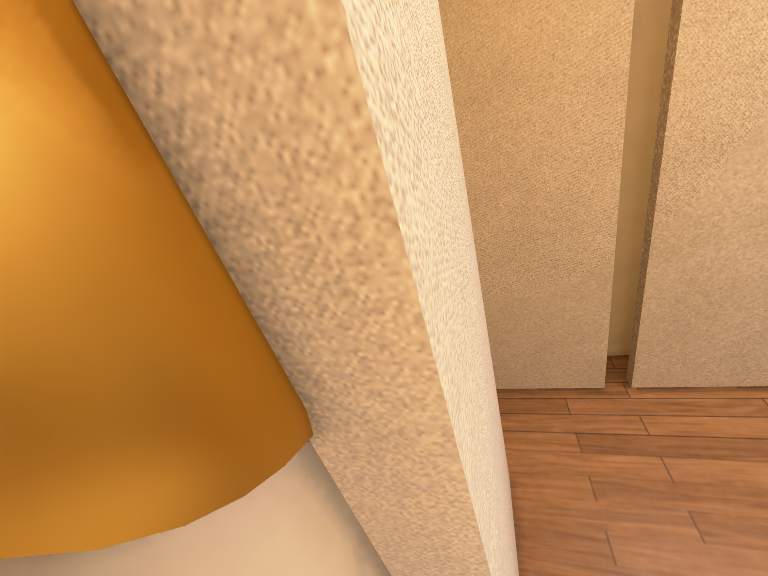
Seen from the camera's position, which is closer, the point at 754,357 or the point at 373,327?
the point at 373,327

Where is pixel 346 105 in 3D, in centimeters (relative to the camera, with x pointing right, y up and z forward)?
(-2.1, 10.0, 17.4)

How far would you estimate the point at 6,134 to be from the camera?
14.6 cm

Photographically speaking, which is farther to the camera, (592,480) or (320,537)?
(592,480)

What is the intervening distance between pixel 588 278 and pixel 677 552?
1.268 metres

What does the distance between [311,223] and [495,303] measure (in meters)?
1.902

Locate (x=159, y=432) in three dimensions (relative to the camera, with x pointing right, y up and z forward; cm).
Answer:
(-13.8, -8.9, 19.4)

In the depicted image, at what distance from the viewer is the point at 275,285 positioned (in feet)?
0.836

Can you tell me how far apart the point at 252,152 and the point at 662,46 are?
2.091 metres

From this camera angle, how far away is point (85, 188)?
0.173 meters

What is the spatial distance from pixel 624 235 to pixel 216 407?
7.573ft

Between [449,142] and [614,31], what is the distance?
46.51 inches

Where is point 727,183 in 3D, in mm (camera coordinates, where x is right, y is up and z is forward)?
(1506, 458, 1388)

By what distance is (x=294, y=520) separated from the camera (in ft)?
1.318

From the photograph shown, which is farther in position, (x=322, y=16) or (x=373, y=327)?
(x=373, y=327)

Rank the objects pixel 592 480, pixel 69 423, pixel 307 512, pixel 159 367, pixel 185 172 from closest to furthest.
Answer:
pixel 69 423
pixel 159 367
pixel 185 172
pixel 307 512
pixel 592 480

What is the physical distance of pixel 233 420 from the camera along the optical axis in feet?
0.810

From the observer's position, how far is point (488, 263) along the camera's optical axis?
1836mm

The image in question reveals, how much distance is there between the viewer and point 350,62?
16.3 cm

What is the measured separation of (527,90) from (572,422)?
189.6cm

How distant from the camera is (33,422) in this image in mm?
144

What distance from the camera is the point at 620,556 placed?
1.417 meters

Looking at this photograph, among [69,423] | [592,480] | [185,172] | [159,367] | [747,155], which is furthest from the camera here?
[592,480]
